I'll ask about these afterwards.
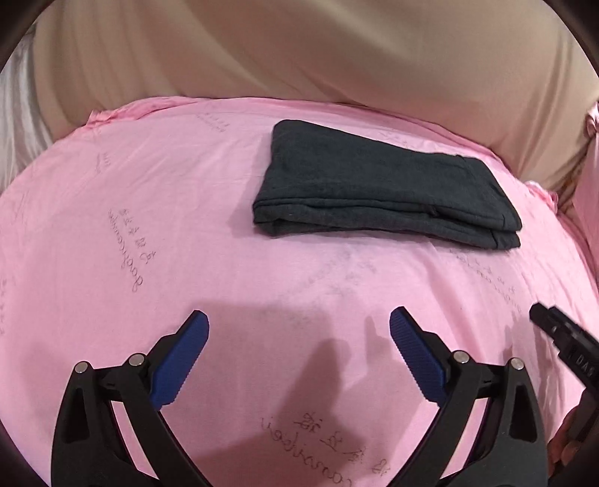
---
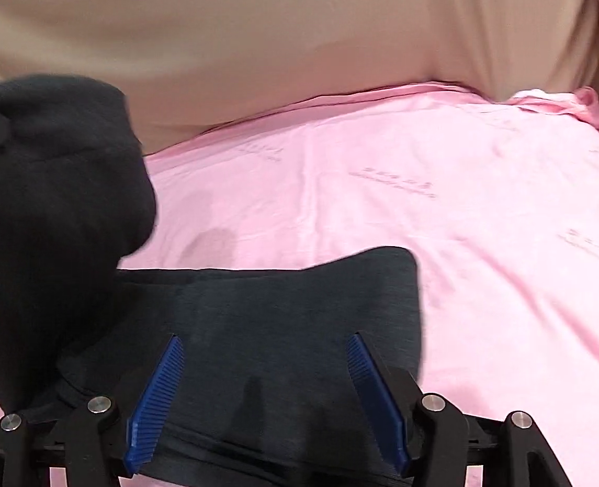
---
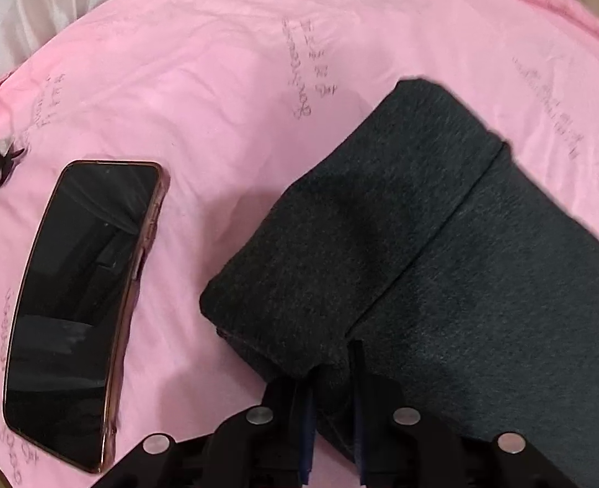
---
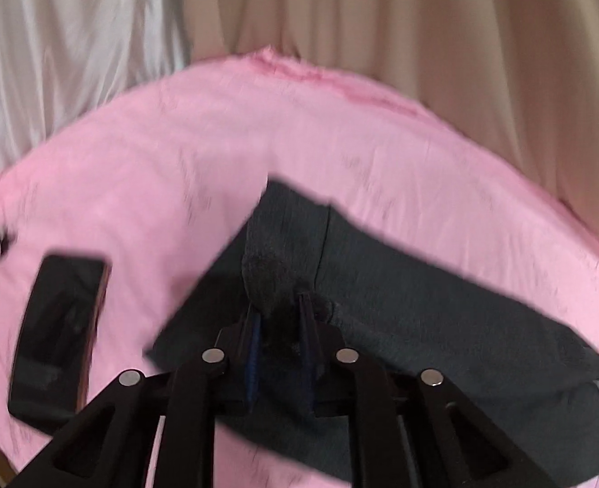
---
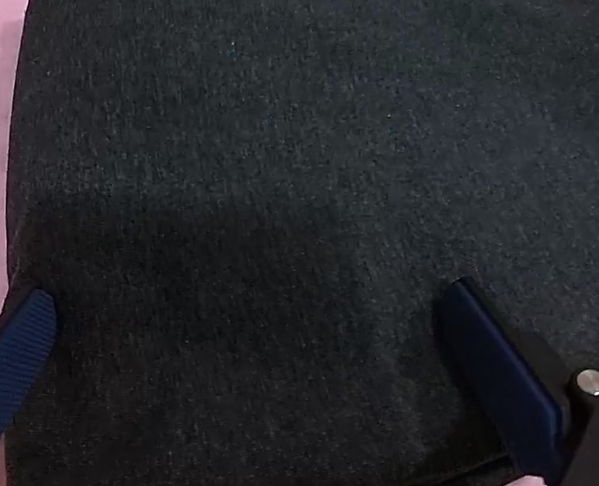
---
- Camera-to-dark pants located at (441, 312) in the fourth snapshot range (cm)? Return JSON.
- {"answer_cm": 20.6}
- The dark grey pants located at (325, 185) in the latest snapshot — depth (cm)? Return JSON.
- {"answer_cm": 13.0}
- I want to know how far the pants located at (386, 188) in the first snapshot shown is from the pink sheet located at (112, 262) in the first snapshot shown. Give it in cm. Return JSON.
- {"answer_cm": 25.4}
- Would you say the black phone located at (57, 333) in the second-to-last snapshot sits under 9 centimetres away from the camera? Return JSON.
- {"answer": false}
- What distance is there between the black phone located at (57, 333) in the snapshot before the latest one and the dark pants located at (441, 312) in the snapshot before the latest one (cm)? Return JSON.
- {"answer_cm": 30.7}
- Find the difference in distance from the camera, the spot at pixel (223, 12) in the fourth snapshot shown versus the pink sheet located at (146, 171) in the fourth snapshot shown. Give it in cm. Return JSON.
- {"answer_cm": 10.7}
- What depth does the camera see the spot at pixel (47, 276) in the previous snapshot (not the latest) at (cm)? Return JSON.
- {"answer_cm": 16.5}
